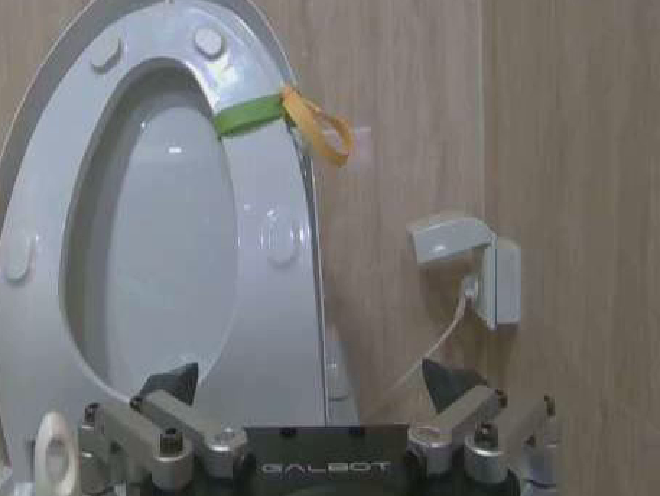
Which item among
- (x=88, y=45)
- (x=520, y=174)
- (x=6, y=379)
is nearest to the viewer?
(x=6, y=379)

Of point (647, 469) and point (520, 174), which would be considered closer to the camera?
point (647, 469)

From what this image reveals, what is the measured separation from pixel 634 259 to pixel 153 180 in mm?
526

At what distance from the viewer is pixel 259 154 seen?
0.522 meters

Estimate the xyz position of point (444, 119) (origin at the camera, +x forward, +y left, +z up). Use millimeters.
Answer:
(853, -204, 176)

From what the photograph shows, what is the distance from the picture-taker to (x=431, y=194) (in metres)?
0.862

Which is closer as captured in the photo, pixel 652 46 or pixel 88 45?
pixel 652 46

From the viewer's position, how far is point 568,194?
573 mm

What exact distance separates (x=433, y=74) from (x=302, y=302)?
50.3 centimetres

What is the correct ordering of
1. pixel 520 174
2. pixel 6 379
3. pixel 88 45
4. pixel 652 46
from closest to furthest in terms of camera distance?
pixel 652 46 < pixel 6 379 < pixel 88 45 < pixel 520 174

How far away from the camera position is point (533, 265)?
66.9cm

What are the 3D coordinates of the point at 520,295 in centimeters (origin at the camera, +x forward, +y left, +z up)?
(70.9, -27.9, -5.1)

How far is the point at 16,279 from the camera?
19.93 inches

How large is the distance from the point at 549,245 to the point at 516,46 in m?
0.236

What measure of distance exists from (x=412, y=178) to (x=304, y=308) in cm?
43.7

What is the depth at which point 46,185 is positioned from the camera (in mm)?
528

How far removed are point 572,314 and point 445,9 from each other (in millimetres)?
472

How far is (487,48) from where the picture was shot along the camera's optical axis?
0.821 meters

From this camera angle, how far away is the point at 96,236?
55.1 cm

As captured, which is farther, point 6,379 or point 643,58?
point 6,379

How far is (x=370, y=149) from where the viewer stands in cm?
85.6

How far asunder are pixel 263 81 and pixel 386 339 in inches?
18.39

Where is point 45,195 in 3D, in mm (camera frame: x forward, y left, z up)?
(525, 340, 47)
